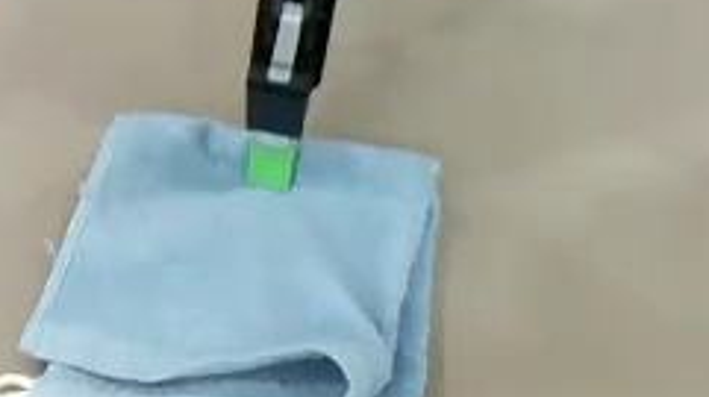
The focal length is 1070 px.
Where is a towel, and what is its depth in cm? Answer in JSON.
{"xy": [210, 298], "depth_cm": 50.7}
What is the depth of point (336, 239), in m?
0.53
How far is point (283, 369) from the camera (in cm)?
49.8
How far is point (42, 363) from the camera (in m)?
0.50
